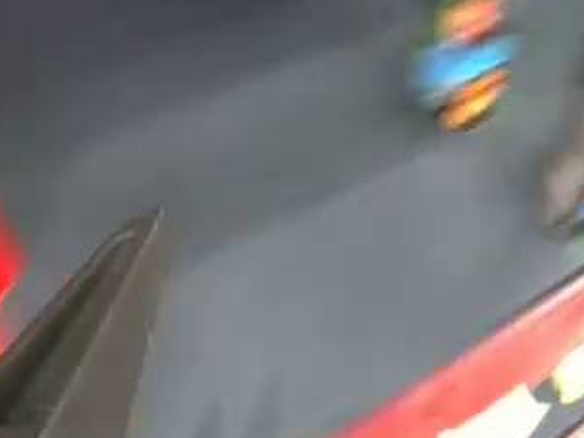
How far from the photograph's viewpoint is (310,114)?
0.488 m

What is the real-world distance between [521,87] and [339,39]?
16.1 cm

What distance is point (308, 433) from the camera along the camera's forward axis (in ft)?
0.982

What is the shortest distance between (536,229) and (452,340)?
0.103 meters

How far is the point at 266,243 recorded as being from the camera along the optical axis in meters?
0.397

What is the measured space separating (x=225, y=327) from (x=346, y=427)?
3.64 inches

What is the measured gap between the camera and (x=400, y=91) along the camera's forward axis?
0.499 meters

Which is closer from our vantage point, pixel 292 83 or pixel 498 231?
pixel 498 231

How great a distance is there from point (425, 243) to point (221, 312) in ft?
0.424

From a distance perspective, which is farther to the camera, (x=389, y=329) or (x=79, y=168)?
(x=79, y=168)

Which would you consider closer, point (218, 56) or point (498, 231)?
point (498, 231)

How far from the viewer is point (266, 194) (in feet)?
1.405

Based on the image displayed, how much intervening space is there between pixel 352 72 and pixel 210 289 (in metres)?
0.239

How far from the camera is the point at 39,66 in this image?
17.94 inches

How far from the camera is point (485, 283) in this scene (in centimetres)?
35.1

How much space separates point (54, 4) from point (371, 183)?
23.7cm

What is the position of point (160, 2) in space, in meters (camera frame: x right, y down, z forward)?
(-0.091, -0.153, 0.471)

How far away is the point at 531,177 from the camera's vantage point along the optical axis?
1.356 ft

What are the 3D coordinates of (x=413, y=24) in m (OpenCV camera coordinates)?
(0.110, -0.172, 0.557)

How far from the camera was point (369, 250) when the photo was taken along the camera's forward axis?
38.2 centimetres

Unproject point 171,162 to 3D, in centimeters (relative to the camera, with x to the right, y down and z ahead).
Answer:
(-8.2, -3.9, 46.0)
